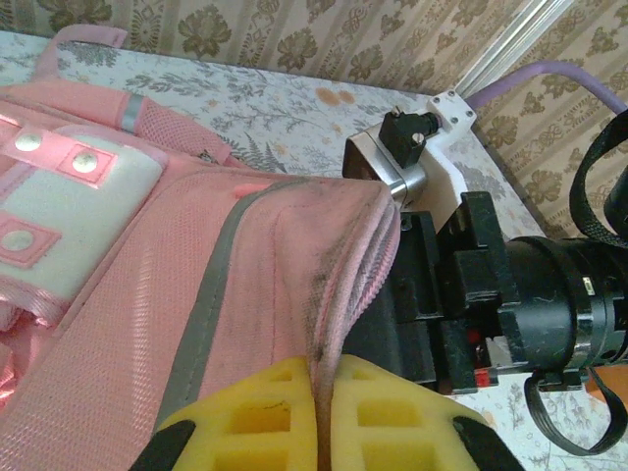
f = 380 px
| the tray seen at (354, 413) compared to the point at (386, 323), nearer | Not in frame. |
| pink fabric pixel | (147, 294) |
| lens-to-point at (352, 40) distance (cm) | 59.5 |
